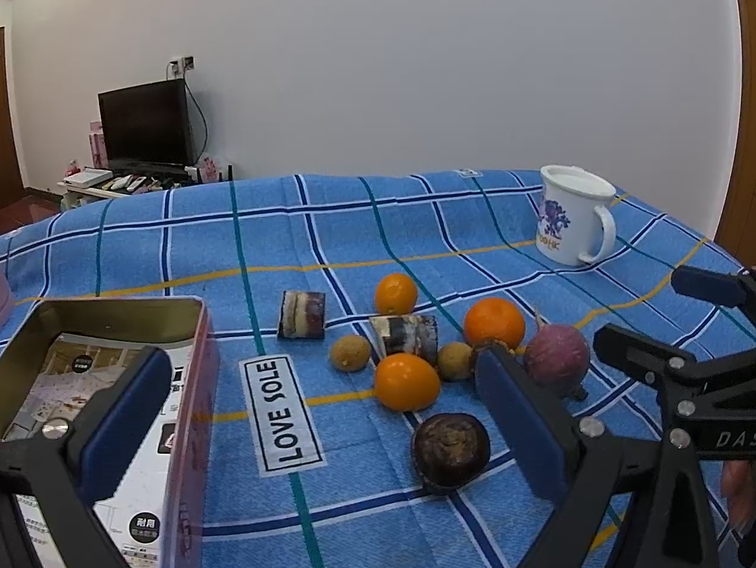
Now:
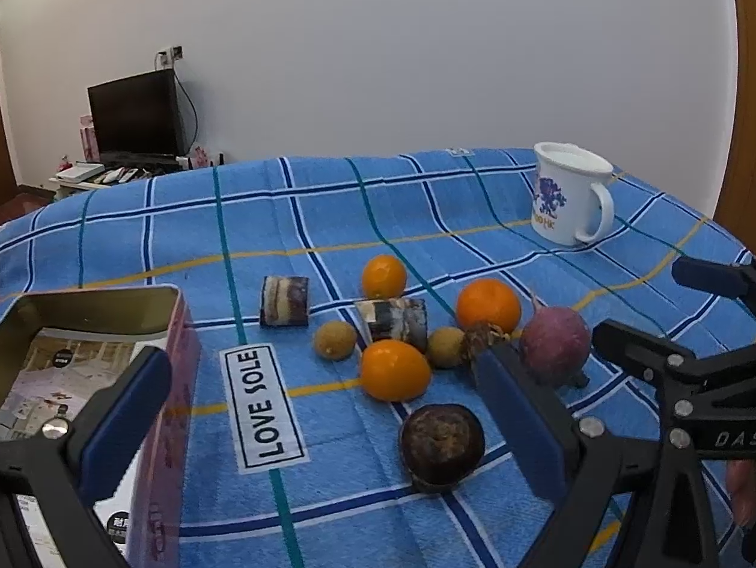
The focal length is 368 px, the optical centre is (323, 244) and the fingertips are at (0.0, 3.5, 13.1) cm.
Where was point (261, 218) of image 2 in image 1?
[278, 233]
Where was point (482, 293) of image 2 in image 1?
[489, 310]
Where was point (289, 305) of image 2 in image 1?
[306, 319]
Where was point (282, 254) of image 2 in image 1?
[298, 269]
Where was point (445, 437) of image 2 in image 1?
[454, 443]
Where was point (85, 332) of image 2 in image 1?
[105, 339]
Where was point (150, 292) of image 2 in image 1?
[170, 303]
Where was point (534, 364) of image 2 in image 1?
[538, 377]
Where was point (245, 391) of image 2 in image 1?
[265, 399]
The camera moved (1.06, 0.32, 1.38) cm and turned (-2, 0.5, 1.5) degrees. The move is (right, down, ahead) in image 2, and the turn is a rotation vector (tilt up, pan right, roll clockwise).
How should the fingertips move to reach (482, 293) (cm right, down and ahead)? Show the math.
In image 1: (489, 310)
Lens distortion: too large to triangulate
Depth by eye ~ 23.3 cm
Right of the camera ~ 10.9 cm
Down from the camera ~ 3.3 cm
From the fingertips = (right, down, depth) - fingertips = (10.9, 3.3, 23.3) - (0.0, 3.5, 13.1) = (10.9, -0.2, 10.2) cm
Would closing now pinch that exact spot? no
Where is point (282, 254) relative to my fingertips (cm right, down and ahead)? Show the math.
In image 1: (298, 269)
Lens distortion: small
Without the rotation = (298, 269) rotated by (2, -0.5, -1.5) degrees = (295, 257)
Disparity in x = 295 - 282 = 13 px
Pixels from centre = 295 - 323 = -28 px
Depth = (focal length * move right - pixels from centre * move ahead) / disparity = (368 * 1.06 - (-28) * 1.38) / 13 = (390.08 - (-38.64)) / 13 = 428.72 / 13 = 33.0 cm
Right of the camera = (x - centre x) * depth / focal length = (282 - 323) * 33.0 / 368 = -3.7 cm
Down from the camera = (y - centre y) * depth / focal length = (254 - 244) * 33.0 / 368 = 0.9 cm
From the fingertips = (right, down, depth) - fingertips = (-3.7, 0.9, 33.0) - (0.0, 3.5, 13.1) = (-3.7, -2.6, 19.9) cm
Would closing now pinch that exact spot? no
